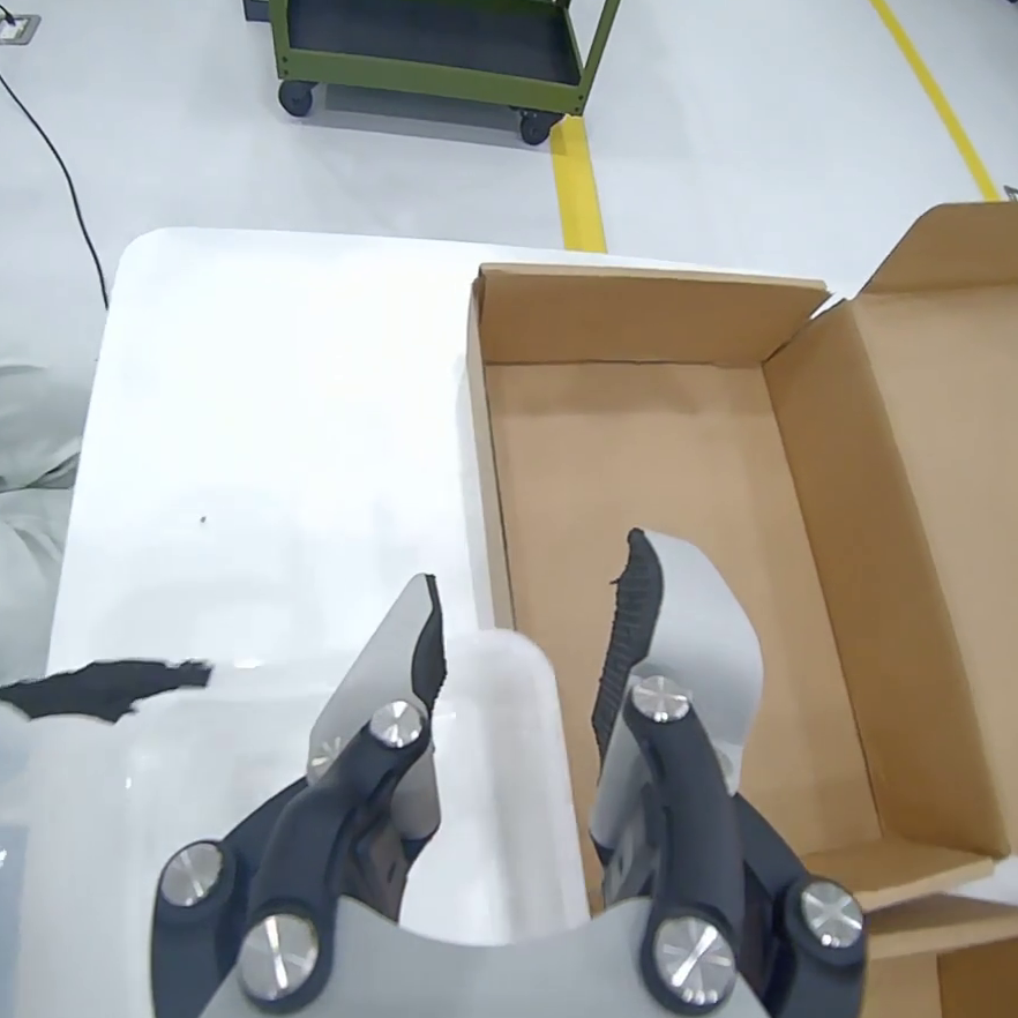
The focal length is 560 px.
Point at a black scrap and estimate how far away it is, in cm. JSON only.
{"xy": [97, 685], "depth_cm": 17.1}
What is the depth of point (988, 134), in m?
1.548
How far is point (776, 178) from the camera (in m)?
1.276
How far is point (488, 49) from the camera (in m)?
1.062
